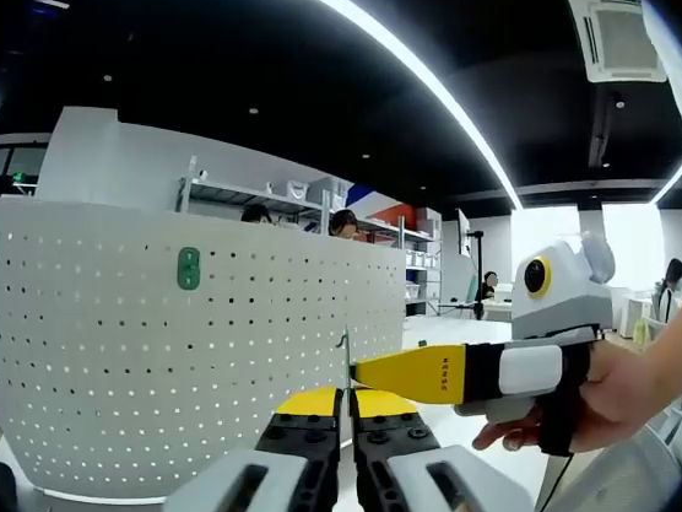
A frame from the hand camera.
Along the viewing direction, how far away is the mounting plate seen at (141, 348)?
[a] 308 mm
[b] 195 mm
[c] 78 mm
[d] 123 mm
[b]
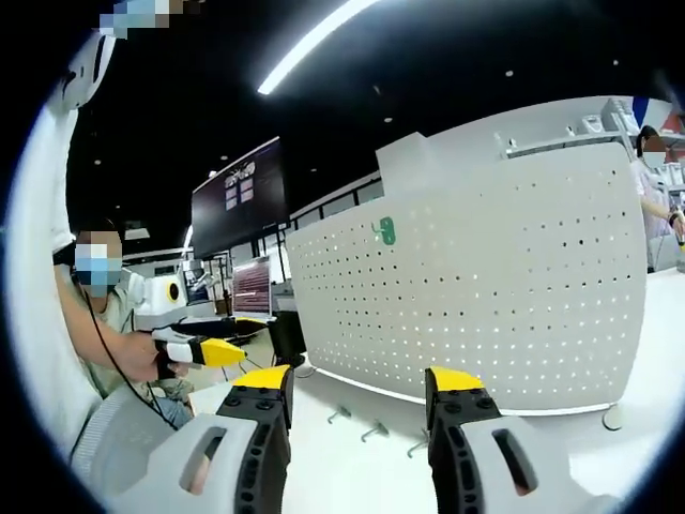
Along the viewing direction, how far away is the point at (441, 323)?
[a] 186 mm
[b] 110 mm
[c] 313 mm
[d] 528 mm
[c]
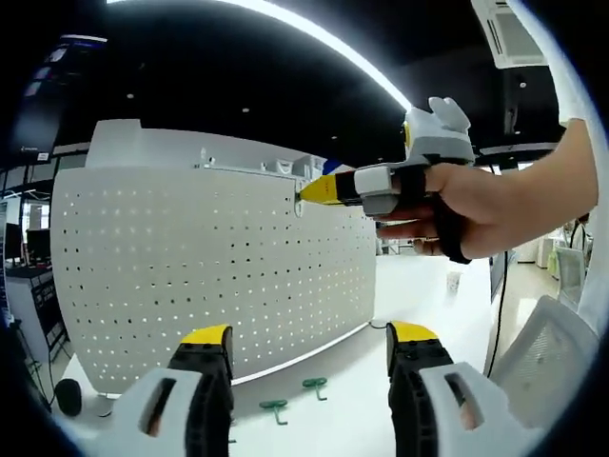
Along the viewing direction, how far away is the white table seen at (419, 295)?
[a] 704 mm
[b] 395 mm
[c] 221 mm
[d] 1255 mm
[a]
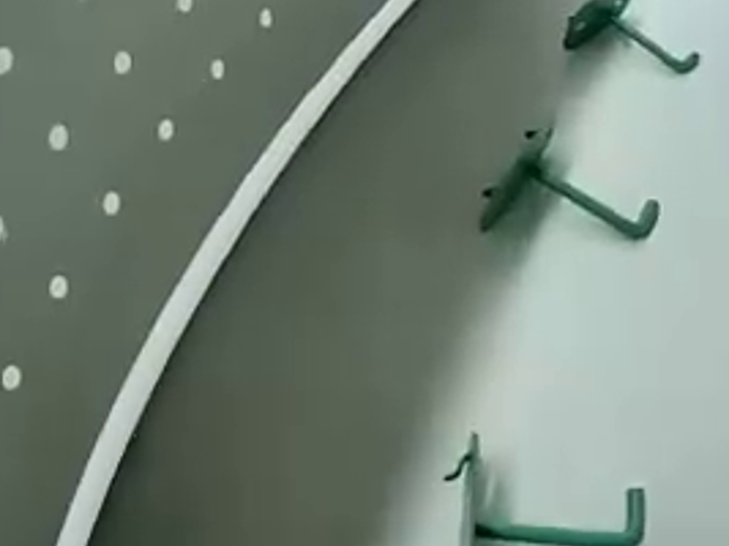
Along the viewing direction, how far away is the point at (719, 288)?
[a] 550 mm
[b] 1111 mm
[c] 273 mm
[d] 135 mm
[d]
